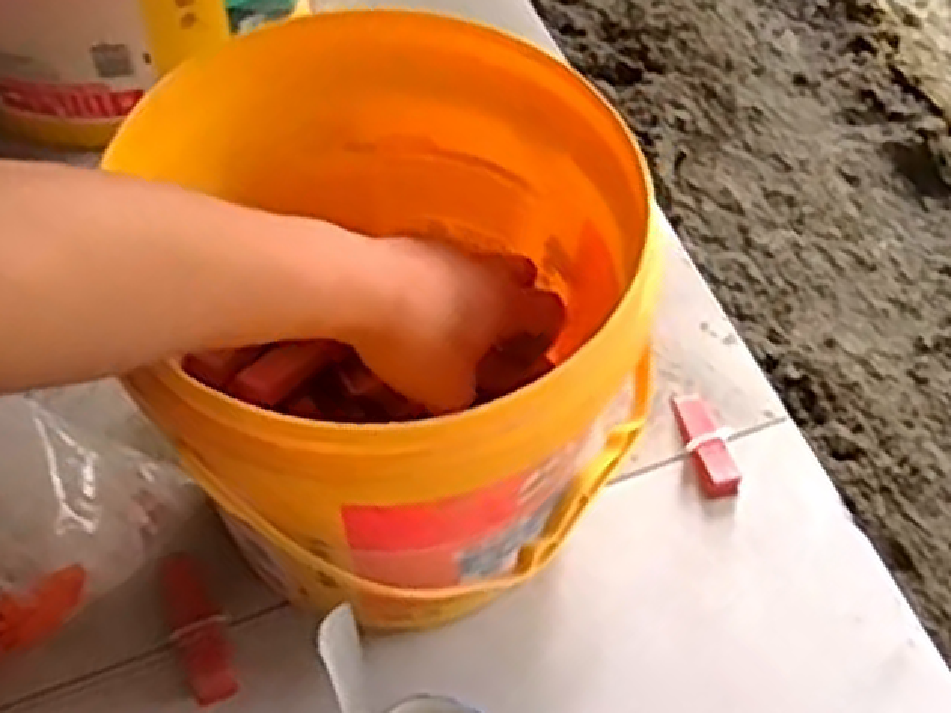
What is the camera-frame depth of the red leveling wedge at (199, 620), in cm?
63.5
